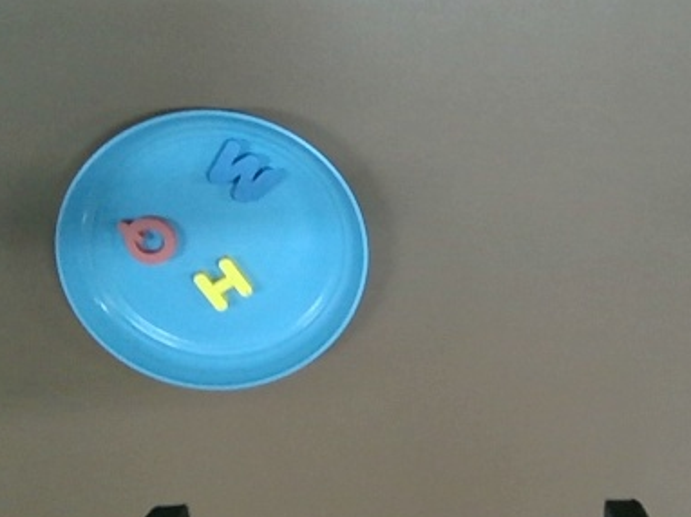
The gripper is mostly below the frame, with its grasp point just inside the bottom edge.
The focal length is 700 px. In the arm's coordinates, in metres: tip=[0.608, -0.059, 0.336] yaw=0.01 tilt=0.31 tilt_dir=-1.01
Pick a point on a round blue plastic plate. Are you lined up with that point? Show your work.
Round blue plastic plate: at (252, 203)
Where the gripper would land: (341, 170)
Gap right in the image ≈ -0.060 m
Gap up in the image ≈ -0.024 m
Image right, in the arm's axes = (cos(yaw), sin(yaw)) = (cos(0.01), sin(0.01)) = (1.000, 0.010)
Image up, in the arm's axes = (-sin(yaw), cos(yaw)) = (-0.010, 1.000)
Move = gap right · image right + gap up · image up = -0.060 · (1.000, 0.010) + (-0.024) · (-0.010, 1.000) = (-0.060, -0.025) m
Target = tip + move = (0.608, -0.059) + (-0.060, -0.025) = (0.548, -0.084) m
Distance to move = √((-0.060)² + (-0.025)²) = 0.065 m
Lined up (within 0.02 m)? 0.065 ≥ 0.02, so no
